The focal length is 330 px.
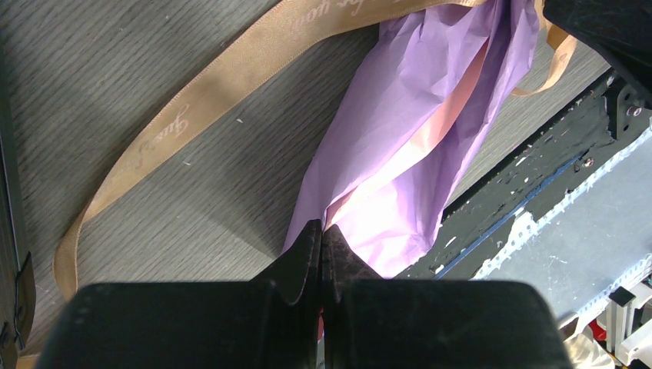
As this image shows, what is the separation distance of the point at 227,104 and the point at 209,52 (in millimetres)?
24

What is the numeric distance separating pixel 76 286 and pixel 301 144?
0.473 feet

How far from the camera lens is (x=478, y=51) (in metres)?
0.129

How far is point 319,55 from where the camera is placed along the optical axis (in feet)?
0.552

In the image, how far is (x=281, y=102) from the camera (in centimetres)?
17.3

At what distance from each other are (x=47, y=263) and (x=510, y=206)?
0.349 m

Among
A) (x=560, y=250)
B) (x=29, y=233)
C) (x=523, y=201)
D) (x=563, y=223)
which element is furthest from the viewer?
(x=560, y=250)

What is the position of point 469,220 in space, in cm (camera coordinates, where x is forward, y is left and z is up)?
(29.7, -12.9, -3.1)

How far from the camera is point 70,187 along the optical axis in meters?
0.153

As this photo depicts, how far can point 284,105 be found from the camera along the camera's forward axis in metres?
0.175

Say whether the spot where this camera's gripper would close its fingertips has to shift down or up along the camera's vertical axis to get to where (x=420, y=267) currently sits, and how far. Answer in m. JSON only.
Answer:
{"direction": "down", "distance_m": 0.058}

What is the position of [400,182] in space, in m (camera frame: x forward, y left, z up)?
(0.177, -0.040, 0.001)

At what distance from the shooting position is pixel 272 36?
0.152 m

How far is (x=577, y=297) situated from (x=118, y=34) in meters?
0.672

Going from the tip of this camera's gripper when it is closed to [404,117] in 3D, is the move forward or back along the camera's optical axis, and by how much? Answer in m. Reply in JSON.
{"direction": "back", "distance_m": 0.026}

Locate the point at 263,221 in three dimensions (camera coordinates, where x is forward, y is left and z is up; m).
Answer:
(0.207, 0.039, -0.022)

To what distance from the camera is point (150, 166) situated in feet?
0.530

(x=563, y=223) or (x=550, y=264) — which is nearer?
(x=563, y=223)

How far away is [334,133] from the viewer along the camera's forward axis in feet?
0.464

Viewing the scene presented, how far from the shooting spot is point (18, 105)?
0.428ft

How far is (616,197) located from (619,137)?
0.120 meters

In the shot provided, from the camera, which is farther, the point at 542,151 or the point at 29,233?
the point at 542,151

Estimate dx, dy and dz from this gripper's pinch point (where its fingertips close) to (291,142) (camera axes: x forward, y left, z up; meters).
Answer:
(0.038, 0.016, 0.042)

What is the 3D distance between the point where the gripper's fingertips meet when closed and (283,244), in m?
0.082

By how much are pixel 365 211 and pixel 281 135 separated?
0.202ft

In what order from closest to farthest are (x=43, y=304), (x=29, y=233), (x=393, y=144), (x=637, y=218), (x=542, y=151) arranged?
(x=393, y=144) < (x=29, y=233) < (x=43, y=304) < (x=542, y=151) < (x=637, y=218)

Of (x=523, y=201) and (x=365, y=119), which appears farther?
(x=523, y=201)
